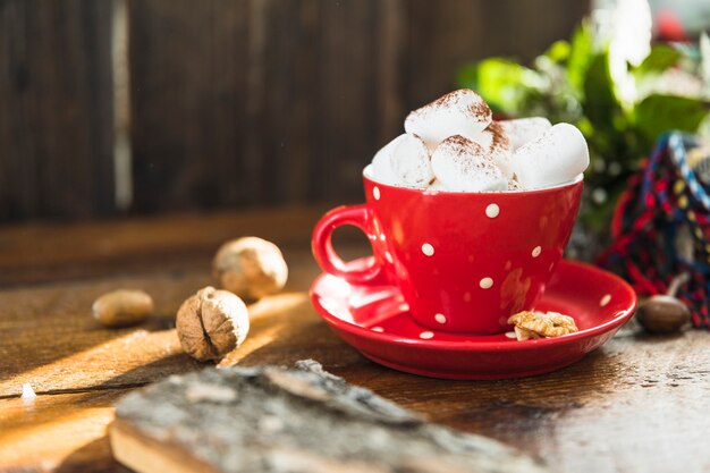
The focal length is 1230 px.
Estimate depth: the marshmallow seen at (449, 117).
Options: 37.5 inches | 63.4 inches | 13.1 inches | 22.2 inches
22.2 inches
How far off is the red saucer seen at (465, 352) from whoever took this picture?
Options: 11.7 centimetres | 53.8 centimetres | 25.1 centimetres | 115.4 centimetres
53.8 centimetres
